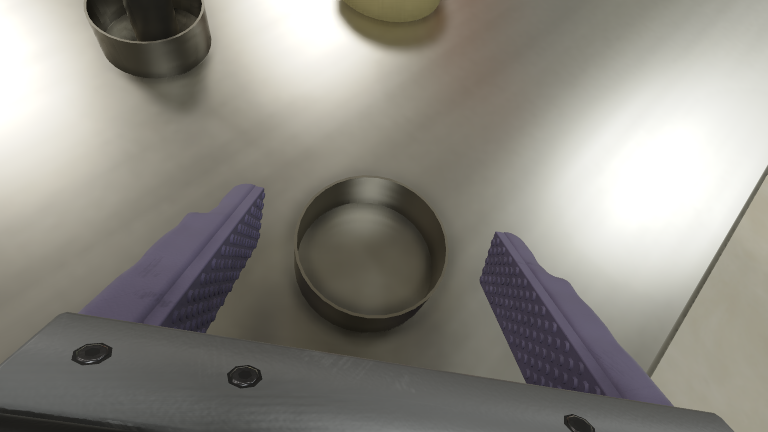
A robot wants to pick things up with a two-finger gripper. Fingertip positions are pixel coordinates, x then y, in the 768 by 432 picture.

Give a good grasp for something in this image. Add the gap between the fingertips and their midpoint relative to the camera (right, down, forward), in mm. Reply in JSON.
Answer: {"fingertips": [[280, 226], [455, 289]], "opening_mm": 90, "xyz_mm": [-8, 20, 223]}

